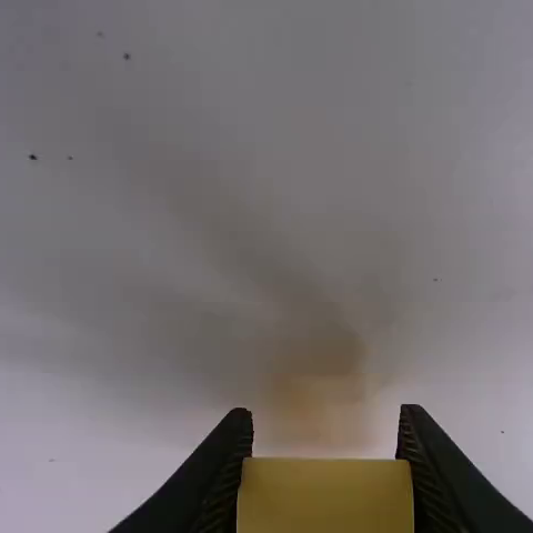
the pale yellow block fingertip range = 0.020 m
